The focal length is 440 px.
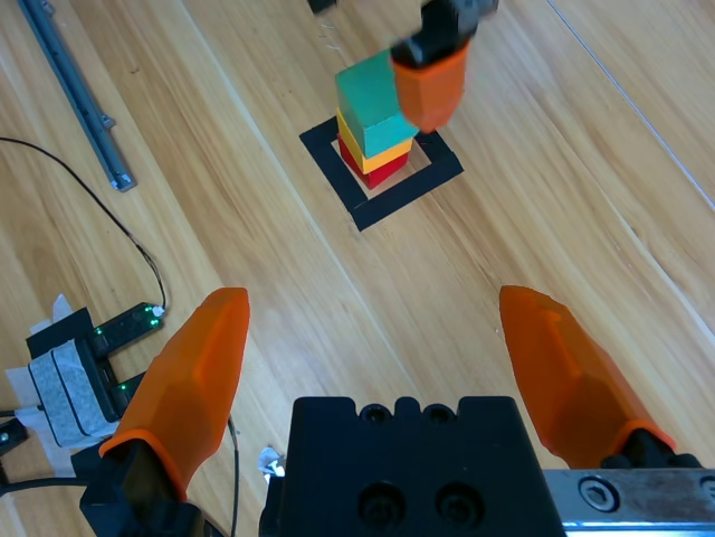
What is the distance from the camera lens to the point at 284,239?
1.198 feet

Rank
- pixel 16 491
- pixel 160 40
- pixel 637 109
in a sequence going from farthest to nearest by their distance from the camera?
pixel 160 40
pixel 637 109
pixel 16 491

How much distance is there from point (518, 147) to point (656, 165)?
115 millimetres

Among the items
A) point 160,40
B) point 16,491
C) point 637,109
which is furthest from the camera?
point 160,40

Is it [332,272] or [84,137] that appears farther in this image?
[84,137]

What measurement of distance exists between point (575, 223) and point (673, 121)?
12.6 centimetres

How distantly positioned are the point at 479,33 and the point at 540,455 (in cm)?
35.8

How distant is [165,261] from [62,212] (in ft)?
0.35

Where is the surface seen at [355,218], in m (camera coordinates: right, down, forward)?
(-0.001, -0.049, 0.366)

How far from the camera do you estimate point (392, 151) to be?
0.31m

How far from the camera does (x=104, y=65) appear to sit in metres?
0.40

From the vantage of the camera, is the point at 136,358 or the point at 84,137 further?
the point at 84,137

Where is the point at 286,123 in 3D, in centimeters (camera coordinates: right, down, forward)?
(-6.2, -13.5, 38.2)

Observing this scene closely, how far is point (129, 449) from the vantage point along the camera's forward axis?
3.26 inches

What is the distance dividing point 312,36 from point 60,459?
41.4 centimetres

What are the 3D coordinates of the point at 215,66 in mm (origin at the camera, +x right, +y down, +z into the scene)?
(-129, -192, 395)

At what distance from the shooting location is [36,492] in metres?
0.34

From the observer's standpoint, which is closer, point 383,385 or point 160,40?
point 383,385

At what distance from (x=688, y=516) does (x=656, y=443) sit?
0.02m

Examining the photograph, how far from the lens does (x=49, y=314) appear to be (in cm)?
36.3

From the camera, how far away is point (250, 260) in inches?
14.31

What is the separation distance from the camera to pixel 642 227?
35.4 cm

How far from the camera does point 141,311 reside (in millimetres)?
348
